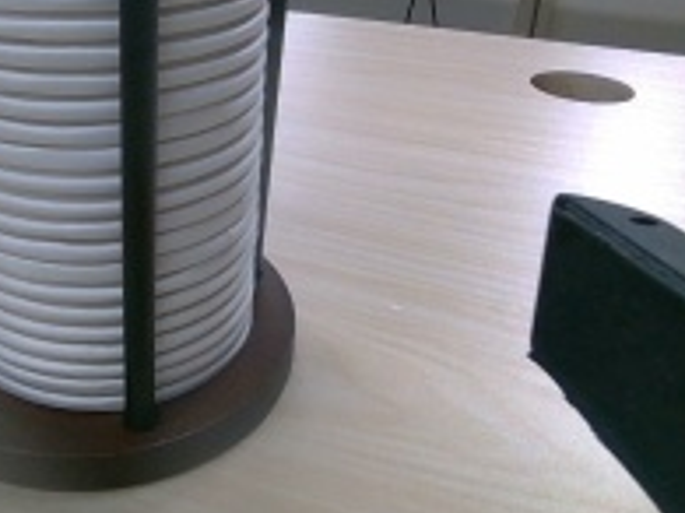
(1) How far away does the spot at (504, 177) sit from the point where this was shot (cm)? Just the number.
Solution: 31.9
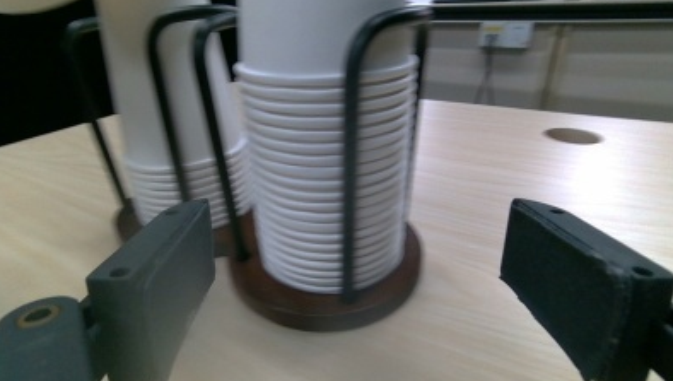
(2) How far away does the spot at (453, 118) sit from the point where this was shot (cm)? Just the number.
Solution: 43.6
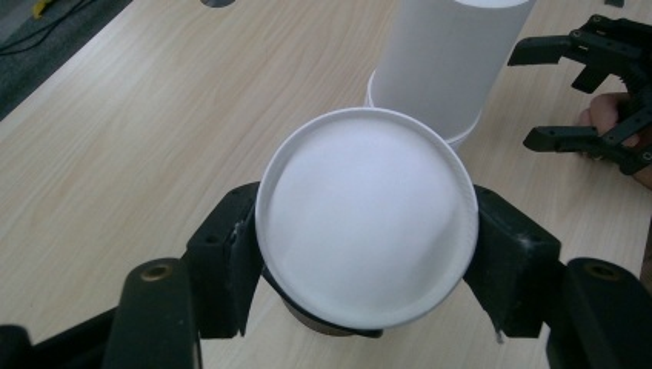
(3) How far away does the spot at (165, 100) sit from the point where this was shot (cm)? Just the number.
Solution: 34.8
